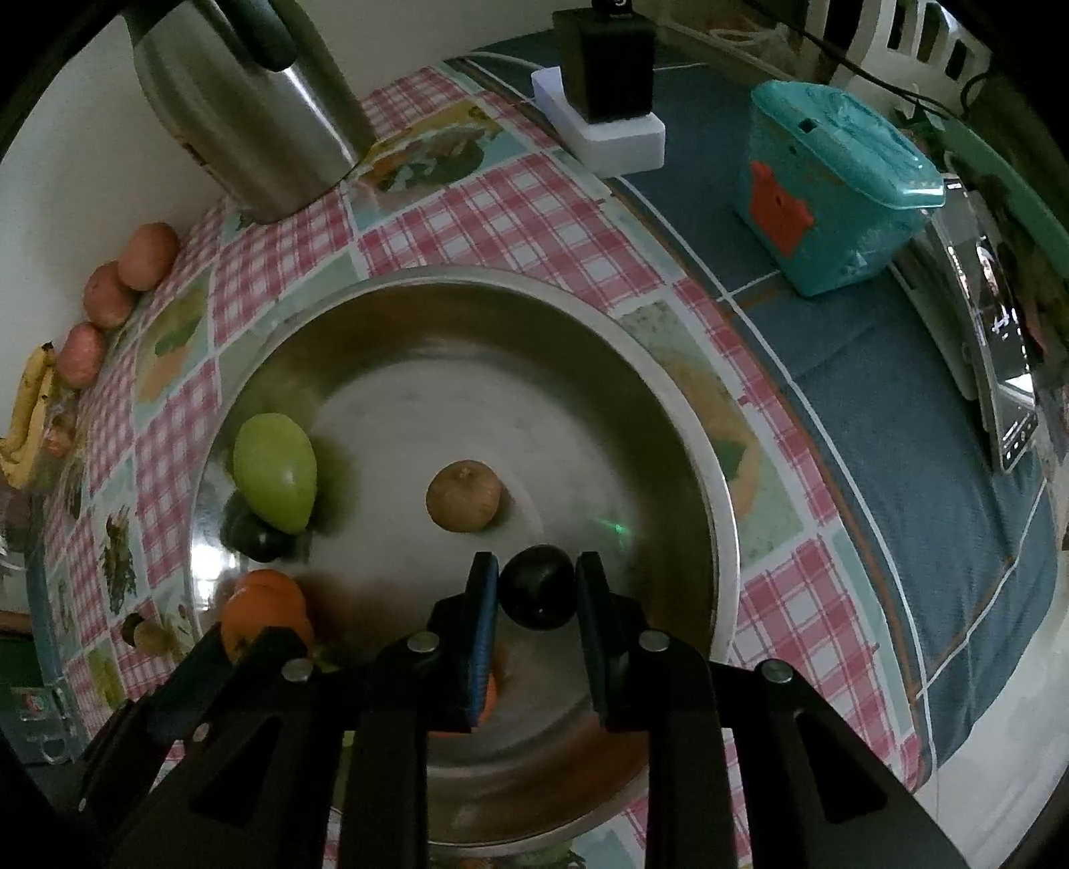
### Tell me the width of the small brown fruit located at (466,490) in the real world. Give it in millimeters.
25 millimeters

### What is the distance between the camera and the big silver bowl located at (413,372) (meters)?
0.170 meters

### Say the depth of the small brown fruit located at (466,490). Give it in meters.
0.134 meters

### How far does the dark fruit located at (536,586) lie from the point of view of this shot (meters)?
0.115 meters

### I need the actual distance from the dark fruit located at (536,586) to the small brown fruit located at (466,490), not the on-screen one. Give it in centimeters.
4.0 centimeters

